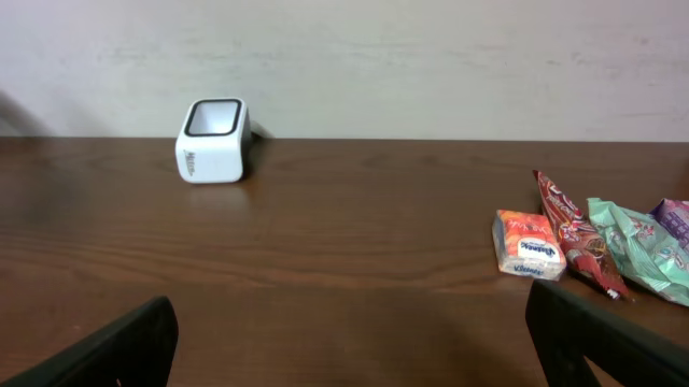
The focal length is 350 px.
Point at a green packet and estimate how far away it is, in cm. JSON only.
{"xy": [649, 256], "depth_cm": 29.0}
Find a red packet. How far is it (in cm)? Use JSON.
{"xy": [582, 243], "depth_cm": 33.9}
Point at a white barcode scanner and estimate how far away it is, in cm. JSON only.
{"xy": [213, 140], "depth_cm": 46.5}
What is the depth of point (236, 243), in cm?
37.9
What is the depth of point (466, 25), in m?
0.514
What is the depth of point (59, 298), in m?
0.316
